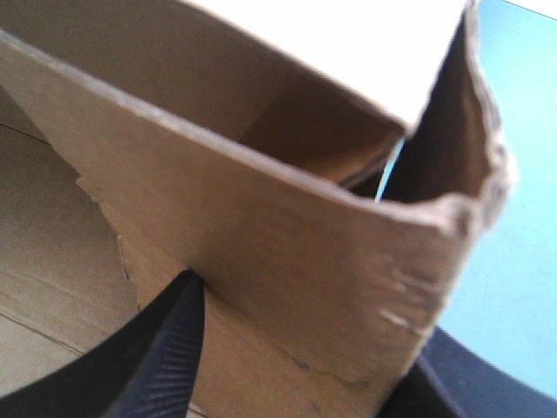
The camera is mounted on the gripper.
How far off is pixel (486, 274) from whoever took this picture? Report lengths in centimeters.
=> 23.8
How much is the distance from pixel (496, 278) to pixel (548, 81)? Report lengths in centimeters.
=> 19.9
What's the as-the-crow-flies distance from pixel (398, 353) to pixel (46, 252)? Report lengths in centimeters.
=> 20.5
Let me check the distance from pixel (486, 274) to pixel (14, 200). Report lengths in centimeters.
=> 26.9
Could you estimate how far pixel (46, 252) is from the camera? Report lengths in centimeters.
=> 23.0
